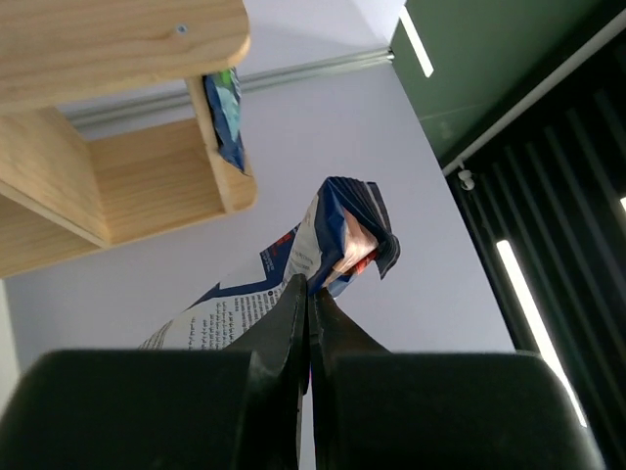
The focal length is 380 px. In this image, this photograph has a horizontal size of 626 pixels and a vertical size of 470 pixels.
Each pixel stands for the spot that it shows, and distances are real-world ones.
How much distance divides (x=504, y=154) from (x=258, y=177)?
183.8 cm

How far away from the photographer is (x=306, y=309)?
0.113 meters

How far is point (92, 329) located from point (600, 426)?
8.189 ft

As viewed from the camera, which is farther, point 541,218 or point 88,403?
point 541,218

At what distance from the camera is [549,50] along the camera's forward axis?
1.644m

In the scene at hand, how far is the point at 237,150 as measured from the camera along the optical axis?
0.503 m

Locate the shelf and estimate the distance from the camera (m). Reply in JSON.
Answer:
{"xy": [117, 39], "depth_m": 0.307}

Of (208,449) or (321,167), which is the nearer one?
(208,449)

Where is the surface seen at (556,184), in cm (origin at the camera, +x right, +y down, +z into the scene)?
(122.3, -27.4, 191.2)

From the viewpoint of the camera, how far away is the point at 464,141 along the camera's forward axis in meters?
2.345

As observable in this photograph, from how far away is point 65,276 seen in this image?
2.514 feet

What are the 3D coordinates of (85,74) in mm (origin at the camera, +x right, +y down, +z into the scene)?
(-180, -129, 296)

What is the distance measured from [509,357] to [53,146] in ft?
2.077

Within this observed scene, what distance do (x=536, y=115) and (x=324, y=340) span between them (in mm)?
2189

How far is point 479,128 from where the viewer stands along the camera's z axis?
219.7cm

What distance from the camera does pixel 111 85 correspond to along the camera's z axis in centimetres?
30.0

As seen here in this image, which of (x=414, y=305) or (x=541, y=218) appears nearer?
(x=414, y=305)

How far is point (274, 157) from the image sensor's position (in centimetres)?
88.0
